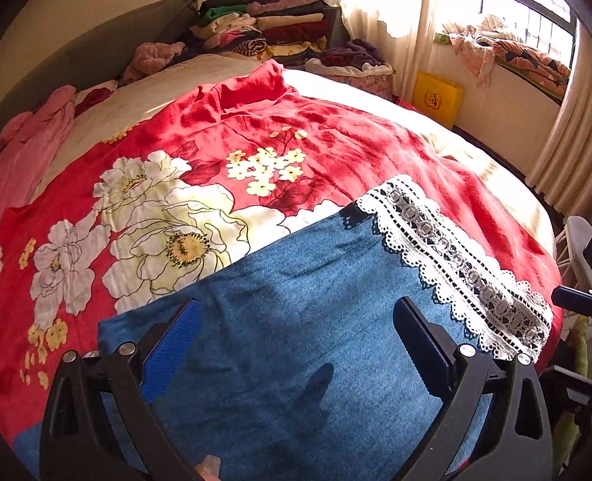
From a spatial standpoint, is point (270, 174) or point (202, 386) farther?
point (270, 174)

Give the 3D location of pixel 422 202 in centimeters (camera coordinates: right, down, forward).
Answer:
(10.8, -3.2, 18.0)

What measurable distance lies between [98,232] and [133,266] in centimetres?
8.6

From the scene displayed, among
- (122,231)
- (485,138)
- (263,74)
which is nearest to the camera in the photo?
(122,231)

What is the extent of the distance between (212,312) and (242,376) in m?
0.05

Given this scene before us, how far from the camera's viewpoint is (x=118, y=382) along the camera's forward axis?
0.05 m

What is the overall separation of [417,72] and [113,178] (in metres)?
1.59

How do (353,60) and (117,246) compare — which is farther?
(353,60)

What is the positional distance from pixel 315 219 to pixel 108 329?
0.19 m

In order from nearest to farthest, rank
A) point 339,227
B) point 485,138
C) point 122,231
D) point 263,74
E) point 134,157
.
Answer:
point 339,227, point 122,231, point 134,157, point 263,74, point 485,138

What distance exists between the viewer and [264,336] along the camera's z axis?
0.452 feet

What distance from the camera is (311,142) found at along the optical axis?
11.02 inches

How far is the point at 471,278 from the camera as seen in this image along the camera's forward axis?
147 millimetres

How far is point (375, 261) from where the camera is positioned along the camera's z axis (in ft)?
0.55

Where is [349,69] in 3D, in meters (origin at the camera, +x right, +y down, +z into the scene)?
(0.316, -0.996, 1.091)

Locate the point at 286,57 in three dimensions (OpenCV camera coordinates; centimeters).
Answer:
(-6.2, -120.9, 122.7)

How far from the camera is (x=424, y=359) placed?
0.241 ft

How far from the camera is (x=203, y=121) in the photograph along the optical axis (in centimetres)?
34.4

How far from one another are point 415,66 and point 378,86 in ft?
0.97

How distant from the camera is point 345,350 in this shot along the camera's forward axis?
0.13 meters

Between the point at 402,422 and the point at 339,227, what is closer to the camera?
the point at 402,422

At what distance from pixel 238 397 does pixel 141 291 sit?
12.0cm

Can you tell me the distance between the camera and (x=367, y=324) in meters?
0.14
